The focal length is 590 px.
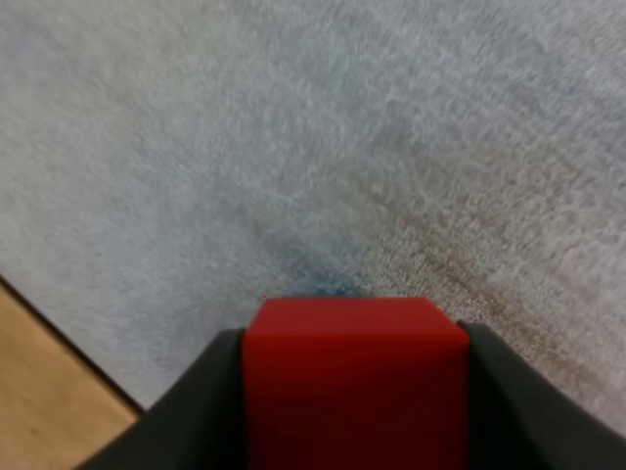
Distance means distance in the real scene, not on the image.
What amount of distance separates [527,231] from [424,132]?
2.73 inches

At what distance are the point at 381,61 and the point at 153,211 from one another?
140 mm

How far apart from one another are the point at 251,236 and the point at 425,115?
106 mm

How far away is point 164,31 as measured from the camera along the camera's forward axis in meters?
0.315

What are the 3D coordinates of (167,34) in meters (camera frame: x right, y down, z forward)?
(-0.080, -0.110, 0.314)

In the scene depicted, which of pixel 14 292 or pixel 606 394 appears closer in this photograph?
pixel 606 394

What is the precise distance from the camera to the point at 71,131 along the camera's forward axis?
314 mm

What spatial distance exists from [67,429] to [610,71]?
320mm

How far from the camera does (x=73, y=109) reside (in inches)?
12.42

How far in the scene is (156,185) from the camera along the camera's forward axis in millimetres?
308

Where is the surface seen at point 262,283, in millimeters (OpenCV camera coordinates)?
(-29, 20, 297)

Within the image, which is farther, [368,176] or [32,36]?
[32,36]

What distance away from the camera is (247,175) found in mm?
303

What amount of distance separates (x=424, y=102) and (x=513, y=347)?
0.127 m

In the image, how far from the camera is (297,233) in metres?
0.298

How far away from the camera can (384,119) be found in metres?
0.300

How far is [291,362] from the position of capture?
114mm

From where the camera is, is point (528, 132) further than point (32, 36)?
No

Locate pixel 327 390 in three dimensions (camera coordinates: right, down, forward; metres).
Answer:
(0.001, 0.028, 0.114)

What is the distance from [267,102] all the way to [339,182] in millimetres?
56

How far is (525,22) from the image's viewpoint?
0.298 m
